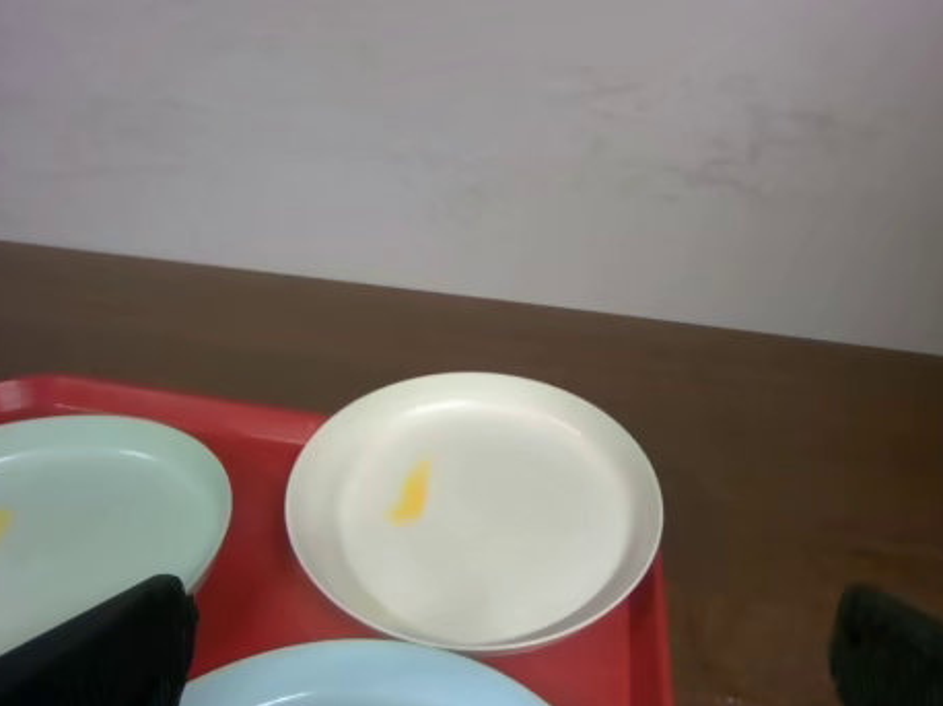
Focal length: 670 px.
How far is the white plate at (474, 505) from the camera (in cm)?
33.1
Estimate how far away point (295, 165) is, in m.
0.590
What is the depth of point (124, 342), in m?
0.496
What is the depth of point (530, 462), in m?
0.385
